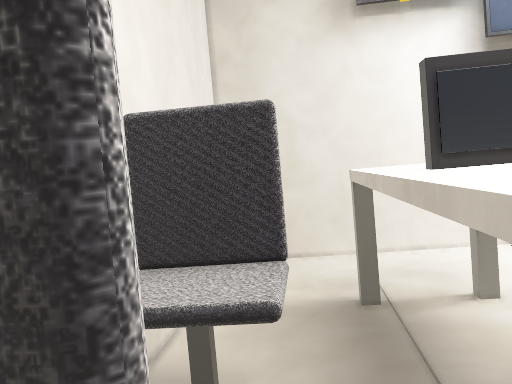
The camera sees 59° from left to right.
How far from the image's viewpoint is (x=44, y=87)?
16.8 centimetres

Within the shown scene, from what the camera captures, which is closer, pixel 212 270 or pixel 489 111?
pixel 212 270

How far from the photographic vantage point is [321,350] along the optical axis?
189.1 centimetres

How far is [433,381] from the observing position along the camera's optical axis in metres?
1.555

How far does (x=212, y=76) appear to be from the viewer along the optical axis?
3.782 m

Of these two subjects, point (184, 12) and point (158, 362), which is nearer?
point (158, 362)

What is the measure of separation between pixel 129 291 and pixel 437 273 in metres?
3.036

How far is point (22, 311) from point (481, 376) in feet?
5.690

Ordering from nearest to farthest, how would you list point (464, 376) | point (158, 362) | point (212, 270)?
point (212, 270) → point (464, 376) → point (158, 362)

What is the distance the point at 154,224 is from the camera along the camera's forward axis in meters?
1.409

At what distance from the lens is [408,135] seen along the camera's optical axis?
11.951ft

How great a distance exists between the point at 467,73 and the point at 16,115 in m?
1.513

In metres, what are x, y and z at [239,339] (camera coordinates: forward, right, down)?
(2.093, -0.076, 0.676)

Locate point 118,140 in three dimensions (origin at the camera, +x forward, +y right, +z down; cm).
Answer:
(18.8, -5.6, -2.1)

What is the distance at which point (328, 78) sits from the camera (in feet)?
12.080

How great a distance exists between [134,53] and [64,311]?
2032 mm

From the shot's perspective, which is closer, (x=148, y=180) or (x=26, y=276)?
(x=26, y=276)

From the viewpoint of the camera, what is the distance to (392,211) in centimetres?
369.3

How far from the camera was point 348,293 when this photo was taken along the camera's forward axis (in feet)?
8.733

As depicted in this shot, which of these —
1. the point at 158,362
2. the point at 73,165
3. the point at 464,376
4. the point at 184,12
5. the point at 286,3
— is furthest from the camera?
the point at 286,3

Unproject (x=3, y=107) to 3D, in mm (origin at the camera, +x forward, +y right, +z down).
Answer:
(168, -93, -31)

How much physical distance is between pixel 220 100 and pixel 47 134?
3.699m

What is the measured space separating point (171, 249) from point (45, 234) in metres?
1.263
